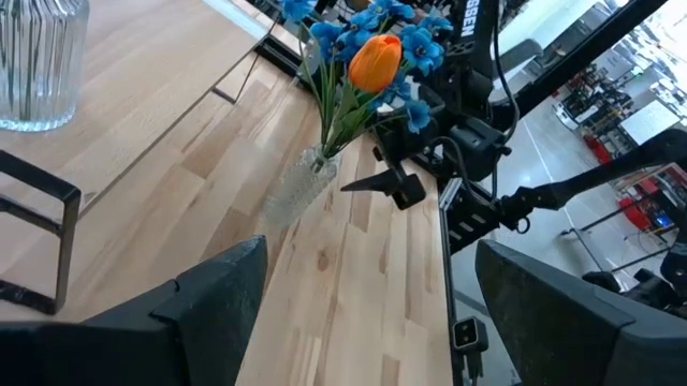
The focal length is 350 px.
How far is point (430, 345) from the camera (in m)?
0.542
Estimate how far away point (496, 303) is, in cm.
9.5
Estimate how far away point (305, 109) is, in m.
0.716
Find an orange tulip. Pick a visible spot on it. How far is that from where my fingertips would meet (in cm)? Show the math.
Where the fingertips would meet: pixel (377, 256), depth ≈ 11.0 cm
Orange tulip: pixel (376, 63), depth ≈ 26.0 cm
Ahead = object depth − fingertip depth = 26.0 − 11.0 = 15.0 cm
Right of the fingertips ≈ 1.3 cm
Down from the fingertips ≈ -11.8 cm
Distance = √(ahead² + right² + down²) = √(15.0² + 1.3² + (-11.8)²) = 19.1 cm
